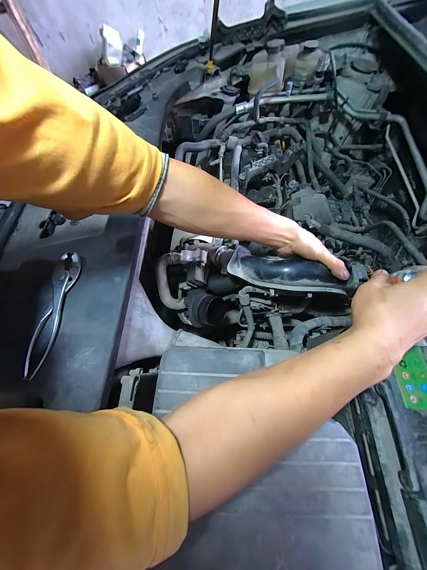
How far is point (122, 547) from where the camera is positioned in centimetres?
10.4

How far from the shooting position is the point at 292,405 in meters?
0.156

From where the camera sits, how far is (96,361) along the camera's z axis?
270mm

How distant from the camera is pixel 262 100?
1.952ft

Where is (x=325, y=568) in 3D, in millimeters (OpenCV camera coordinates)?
(98, 249, 166)

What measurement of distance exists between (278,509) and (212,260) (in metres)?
0.375

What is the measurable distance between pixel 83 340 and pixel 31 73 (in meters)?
0.286

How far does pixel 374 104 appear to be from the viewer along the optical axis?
22.85 inches

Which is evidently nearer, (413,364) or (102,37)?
(413,364)

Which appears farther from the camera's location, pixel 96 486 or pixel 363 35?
pixel 363 35

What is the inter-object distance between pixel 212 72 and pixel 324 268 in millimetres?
732

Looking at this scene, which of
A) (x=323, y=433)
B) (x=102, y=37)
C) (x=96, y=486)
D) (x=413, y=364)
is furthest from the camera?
(x=102, y=37)

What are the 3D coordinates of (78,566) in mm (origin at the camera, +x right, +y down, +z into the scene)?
(-66, 137, 92)

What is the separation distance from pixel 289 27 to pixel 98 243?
0.902 metres

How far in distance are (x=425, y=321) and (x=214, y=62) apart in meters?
0.853

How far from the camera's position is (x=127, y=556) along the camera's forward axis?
0.106 metres

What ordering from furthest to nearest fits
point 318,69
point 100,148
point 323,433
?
point 318,69 → point 323,433 → point 100,148

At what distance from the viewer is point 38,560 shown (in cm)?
8.6

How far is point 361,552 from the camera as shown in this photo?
172 millimetres

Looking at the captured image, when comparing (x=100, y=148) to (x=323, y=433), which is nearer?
(x=100, y=148)

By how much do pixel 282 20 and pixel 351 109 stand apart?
1.075ft

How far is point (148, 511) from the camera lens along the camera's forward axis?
0.115 meters

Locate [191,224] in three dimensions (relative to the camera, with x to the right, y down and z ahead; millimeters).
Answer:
(-31, -84, 261)
